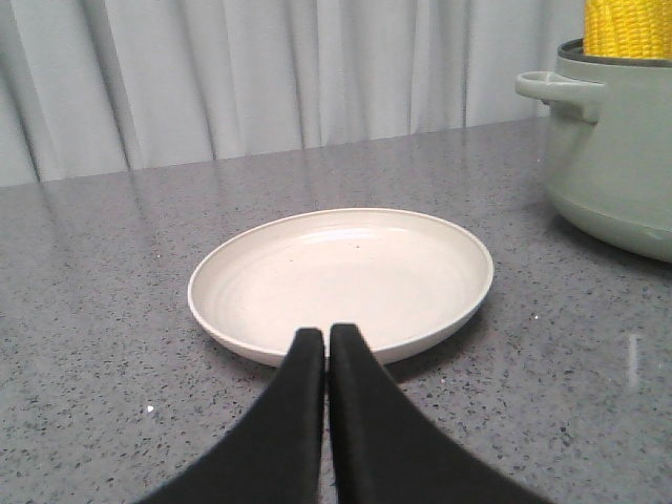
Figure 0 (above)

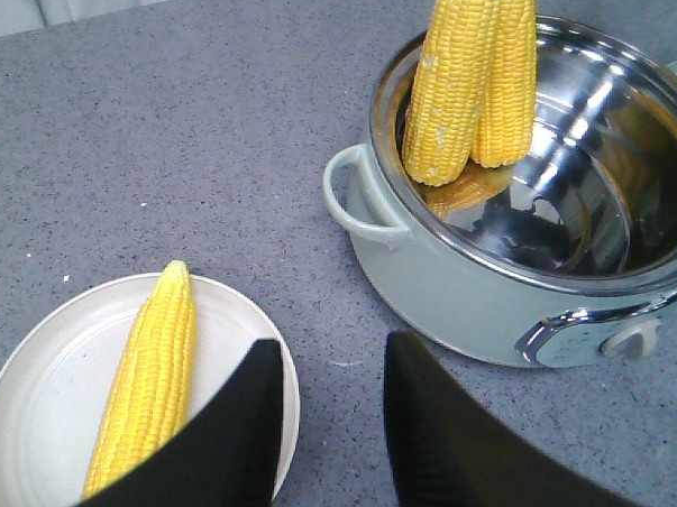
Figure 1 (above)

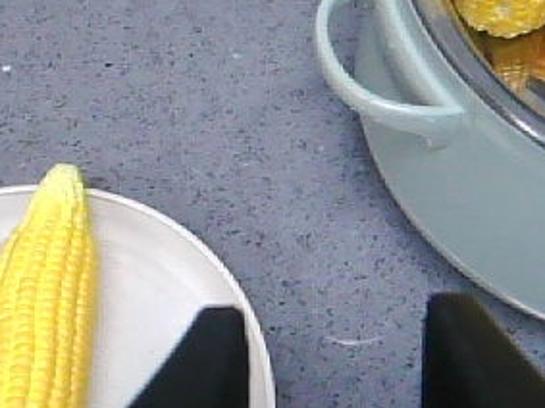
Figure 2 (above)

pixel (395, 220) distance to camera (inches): 17
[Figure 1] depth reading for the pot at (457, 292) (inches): 13
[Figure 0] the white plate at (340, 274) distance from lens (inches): 14
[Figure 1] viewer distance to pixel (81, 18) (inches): 22
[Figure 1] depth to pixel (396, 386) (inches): 4
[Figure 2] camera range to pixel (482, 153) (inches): 13
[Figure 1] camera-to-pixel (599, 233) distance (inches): 17
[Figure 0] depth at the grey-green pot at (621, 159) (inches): 13
